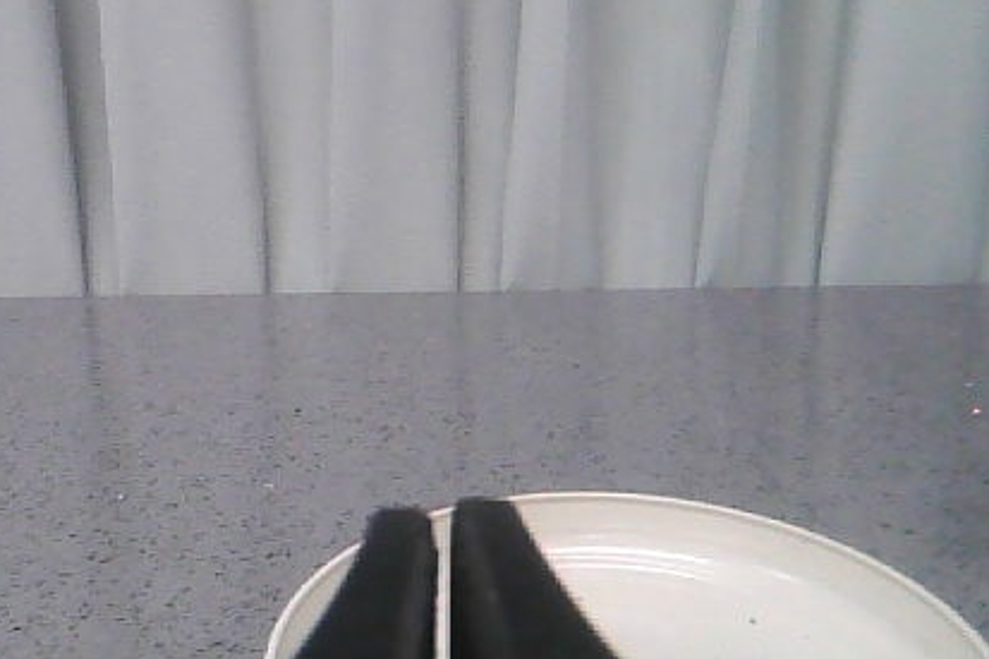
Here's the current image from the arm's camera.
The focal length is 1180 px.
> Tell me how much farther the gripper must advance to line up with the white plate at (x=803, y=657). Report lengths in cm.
18.6 centimetres.
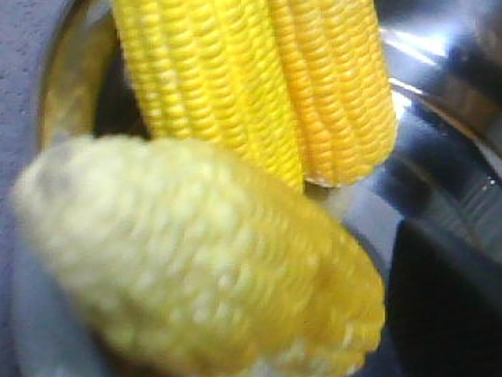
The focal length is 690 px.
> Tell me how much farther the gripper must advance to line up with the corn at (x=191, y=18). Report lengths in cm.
9.8 centimetres.
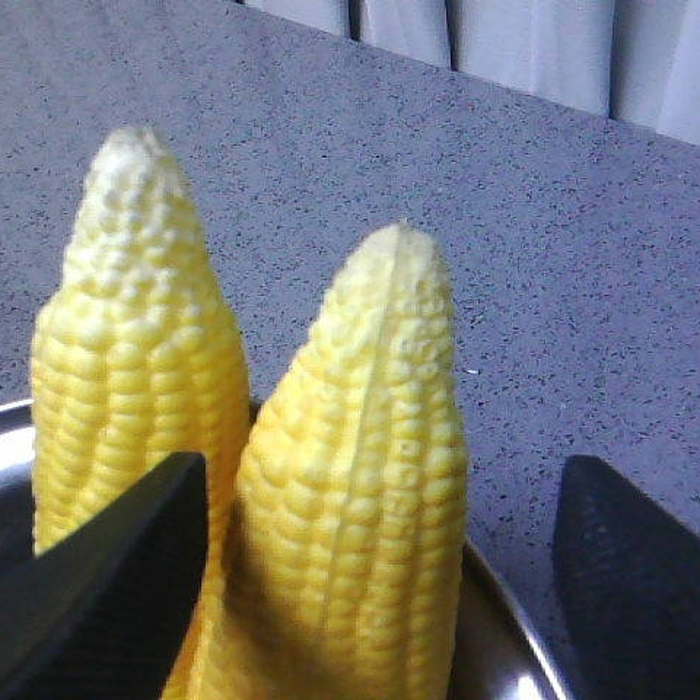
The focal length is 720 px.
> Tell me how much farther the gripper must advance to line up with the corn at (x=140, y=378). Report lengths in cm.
2.3 centimetres.
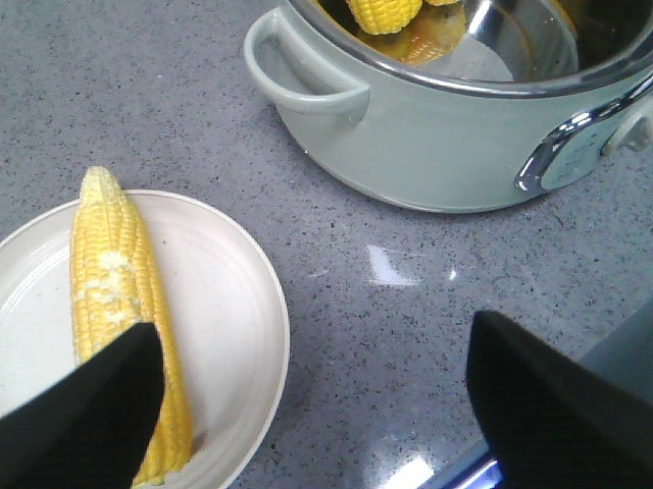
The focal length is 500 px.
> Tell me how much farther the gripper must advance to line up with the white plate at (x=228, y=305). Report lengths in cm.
17.5 centimetres.
